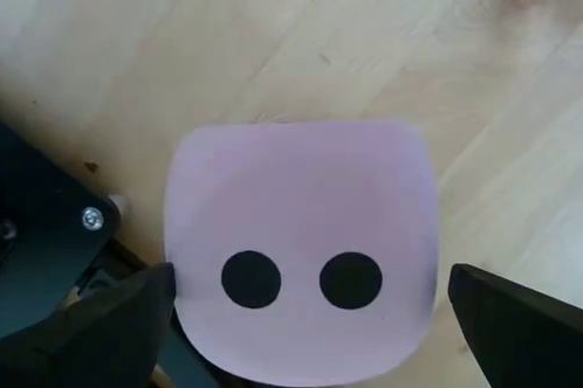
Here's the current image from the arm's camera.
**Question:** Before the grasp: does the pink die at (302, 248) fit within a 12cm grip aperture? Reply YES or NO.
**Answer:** YES

